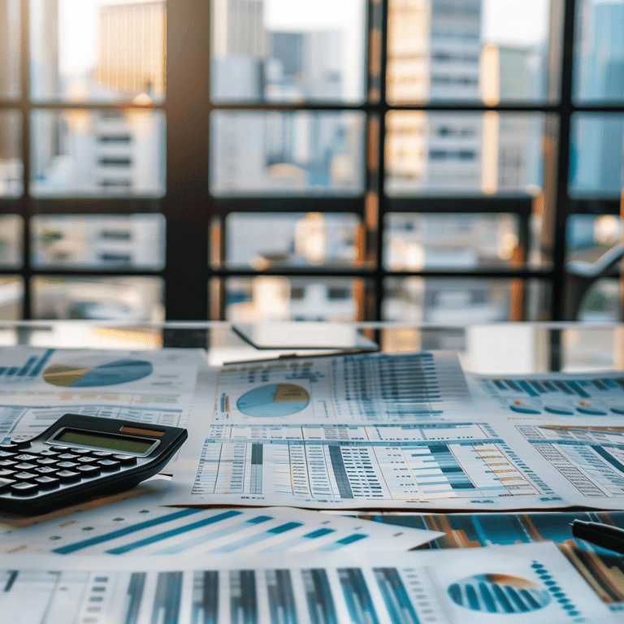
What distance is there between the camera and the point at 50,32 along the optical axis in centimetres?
205

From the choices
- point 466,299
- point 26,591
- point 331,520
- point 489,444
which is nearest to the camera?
point 26,591

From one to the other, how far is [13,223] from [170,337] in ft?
4.01

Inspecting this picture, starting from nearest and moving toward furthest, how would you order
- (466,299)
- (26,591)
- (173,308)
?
1. (26,591)
2. (173,308)
3. (466,299)

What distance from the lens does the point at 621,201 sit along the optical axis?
212 cm

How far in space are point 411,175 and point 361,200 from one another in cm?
22

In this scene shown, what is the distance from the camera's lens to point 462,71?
2207mm

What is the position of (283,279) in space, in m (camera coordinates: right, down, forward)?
(-0.08, -0.09, 2.10)

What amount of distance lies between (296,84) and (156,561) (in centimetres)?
184

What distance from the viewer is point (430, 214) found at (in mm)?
2180

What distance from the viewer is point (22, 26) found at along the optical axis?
1914mm

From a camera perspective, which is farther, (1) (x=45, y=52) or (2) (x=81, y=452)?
(1) (x=45, y=52)

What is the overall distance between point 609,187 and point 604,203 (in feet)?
0.16

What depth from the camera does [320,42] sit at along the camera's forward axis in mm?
2199

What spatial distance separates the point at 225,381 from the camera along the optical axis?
76cm

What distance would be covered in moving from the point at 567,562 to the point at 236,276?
1625 millimetres

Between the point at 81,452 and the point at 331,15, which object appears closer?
the point at 81,452

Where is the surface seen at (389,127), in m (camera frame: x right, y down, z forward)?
(0.21, -0.49, 1.95)

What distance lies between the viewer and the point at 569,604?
340 millimetres

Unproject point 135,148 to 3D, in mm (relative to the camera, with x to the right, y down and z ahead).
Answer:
(-534, -495, 2211)

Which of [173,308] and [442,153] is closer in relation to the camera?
[173,308]

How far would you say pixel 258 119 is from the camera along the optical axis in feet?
6.77

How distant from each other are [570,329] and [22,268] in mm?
1482
